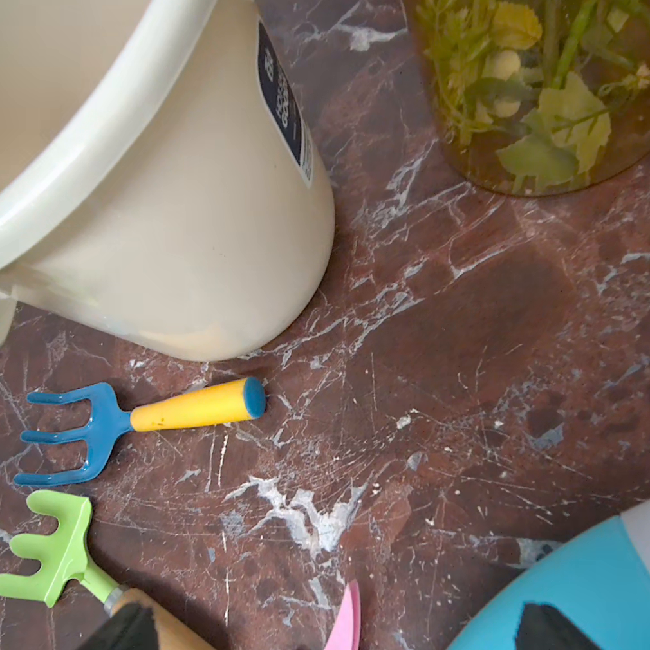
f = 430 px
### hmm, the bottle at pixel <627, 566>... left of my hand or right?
right

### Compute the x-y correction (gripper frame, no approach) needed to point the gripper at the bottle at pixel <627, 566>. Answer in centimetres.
right: 9.3, down: 2.6

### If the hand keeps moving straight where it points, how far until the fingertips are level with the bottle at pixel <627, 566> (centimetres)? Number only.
3.7

